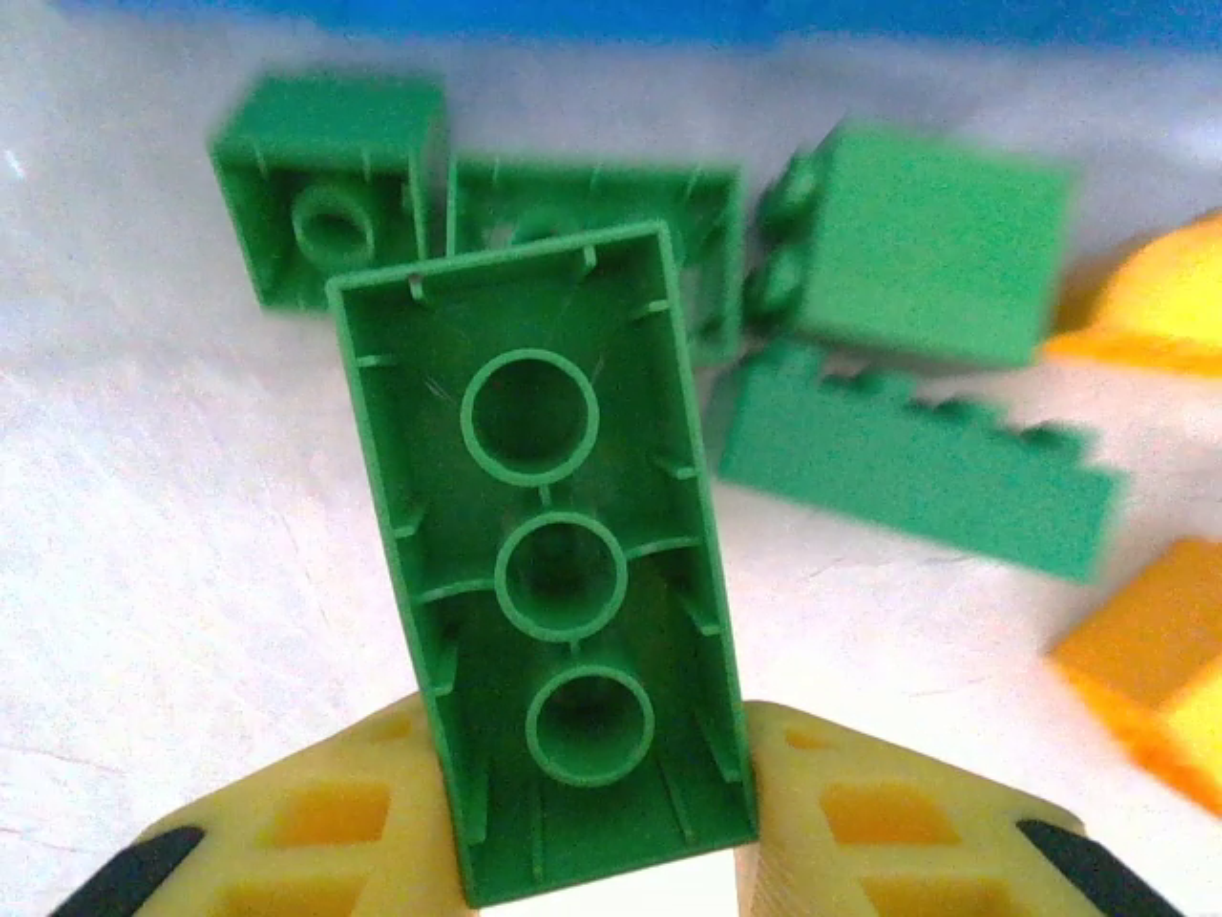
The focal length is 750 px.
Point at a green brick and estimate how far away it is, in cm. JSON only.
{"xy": [919, 247], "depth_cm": 11.5}
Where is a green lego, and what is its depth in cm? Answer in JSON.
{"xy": [587, 755], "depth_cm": 7.9}
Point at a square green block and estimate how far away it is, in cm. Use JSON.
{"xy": [506, 201], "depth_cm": 12.6}
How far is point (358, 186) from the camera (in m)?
0.123
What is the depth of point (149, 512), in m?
0.145
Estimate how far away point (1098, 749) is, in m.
0.153
